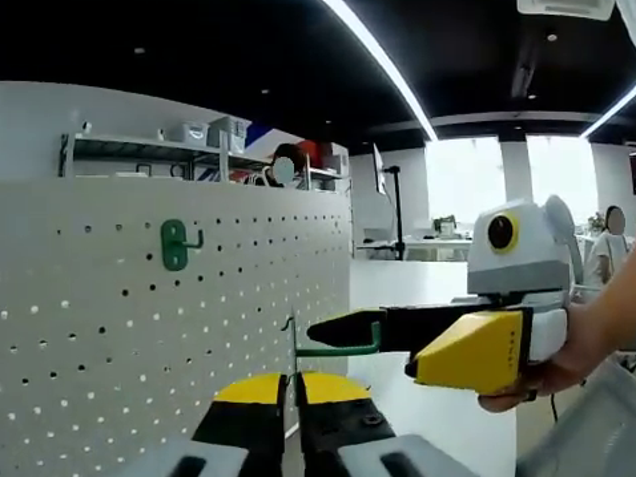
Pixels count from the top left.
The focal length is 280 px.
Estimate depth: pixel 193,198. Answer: 0.24 meters
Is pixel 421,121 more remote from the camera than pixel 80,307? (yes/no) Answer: Yes
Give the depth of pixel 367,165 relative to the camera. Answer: 5.33 meters
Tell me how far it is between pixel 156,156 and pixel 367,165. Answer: 3.96 meters
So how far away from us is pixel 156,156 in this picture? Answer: 2.38 meters
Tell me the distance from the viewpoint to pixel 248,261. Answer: 0.30 meters
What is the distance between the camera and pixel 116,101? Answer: 1.99 meters
